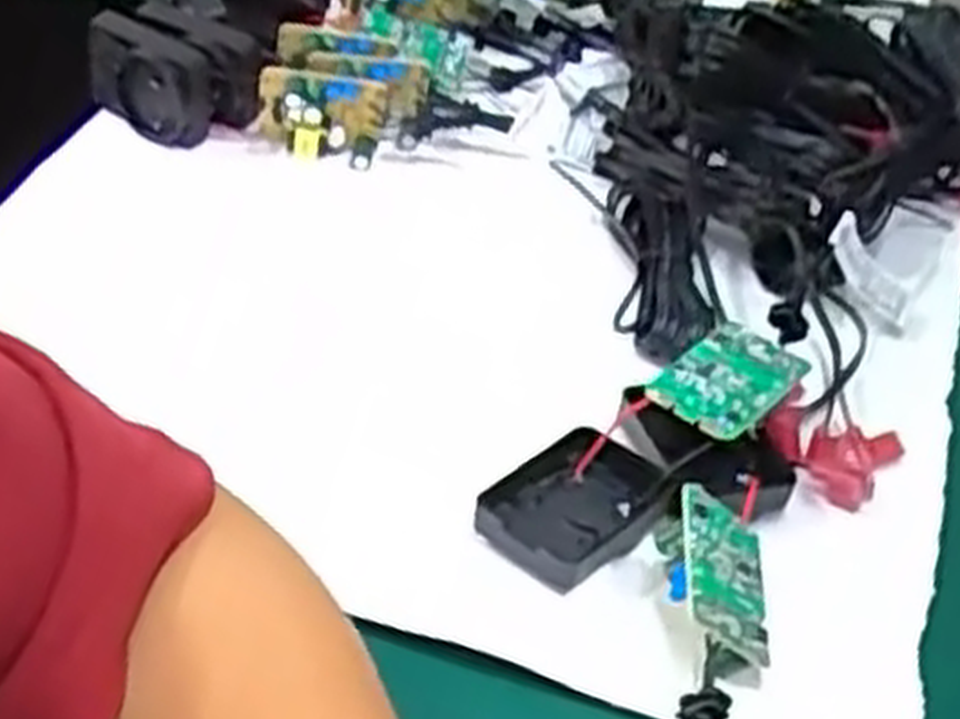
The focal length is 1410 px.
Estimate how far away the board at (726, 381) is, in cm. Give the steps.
Edges: (644, 393), (809, 364)
Actual span ~ 5.6 cm
Span in the image = sqrt((809 - 644)**2 + (393 - 364)**2) = 168 px
Distance from the camera = focal length * actual span / span in the image = 1410 * 5.6 / 168 = 47.0 cm
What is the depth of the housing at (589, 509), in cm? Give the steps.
Edges: (502, 555), (645, 458)
Actual span ~ 5.5 cm
Span in the image = sqrt((645 - 502)**2 + (555 - 458)**2) = 173 px
Distance from the camera = focal length * actual span / span in the image = 1410 * 5.5 / 173 = 44.8 cm
